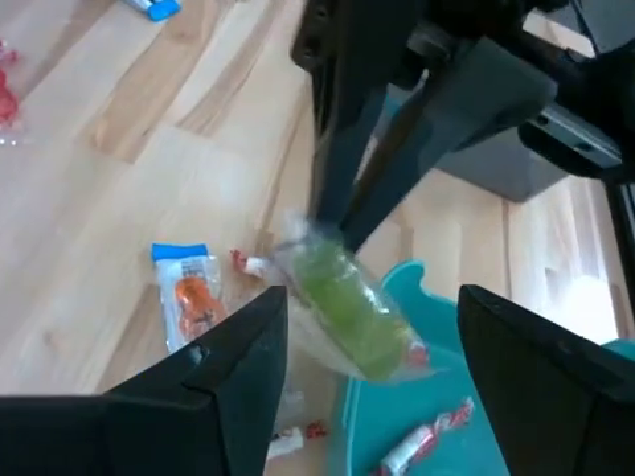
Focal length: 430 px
Check which of the spot at pixel [58, 73] and the spot at pixel [224, 31] is farther from the camera.
Answer:
spot at pixel [224, 31]
I need to know which is nearer the camera, the spot at pixel [46, 261] or the spot at pixel [533, 148].
Answer:
spot at pixel [533, 148]
Which object lies further away from the lens, the spot at pixel [351, 284] or the spot at pixel [447, 212]?
Answer:
spot at pixel [447, 212]
How far into the scene is the spot at pixel [242, 64], counting from the camera? [m]
Answer:
0.396
